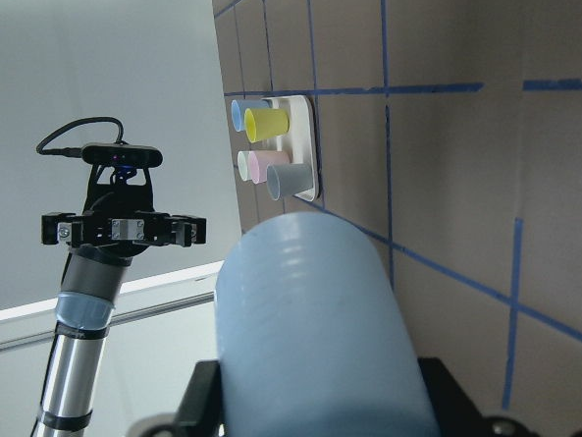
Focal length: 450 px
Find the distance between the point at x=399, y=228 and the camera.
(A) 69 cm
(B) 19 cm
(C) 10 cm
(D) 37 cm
A
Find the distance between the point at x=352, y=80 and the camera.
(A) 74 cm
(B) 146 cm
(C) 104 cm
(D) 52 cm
A
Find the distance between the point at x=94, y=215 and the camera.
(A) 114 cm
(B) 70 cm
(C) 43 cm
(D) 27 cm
C
